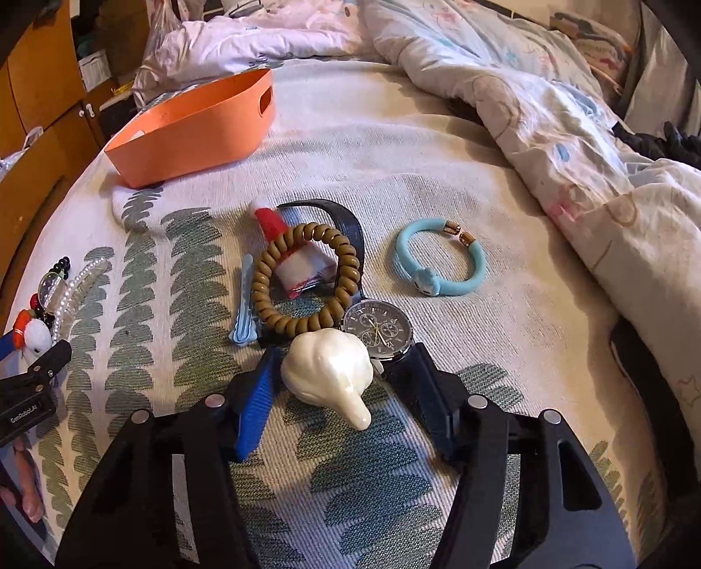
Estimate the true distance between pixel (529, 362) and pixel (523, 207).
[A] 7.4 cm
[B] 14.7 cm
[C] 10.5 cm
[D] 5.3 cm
[B] 14.7 cm
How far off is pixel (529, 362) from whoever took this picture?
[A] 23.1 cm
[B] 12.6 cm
[B] 12.6 cm
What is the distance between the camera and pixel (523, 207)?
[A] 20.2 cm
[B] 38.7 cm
[A] 20.2 cm
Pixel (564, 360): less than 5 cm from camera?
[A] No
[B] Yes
[A] No
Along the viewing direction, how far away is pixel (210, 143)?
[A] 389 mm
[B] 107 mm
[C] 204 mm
[C] 204 mm
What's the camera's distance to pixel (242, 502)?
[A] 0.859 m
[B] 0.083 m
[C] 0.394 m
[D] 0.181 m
[B] 0.083 m
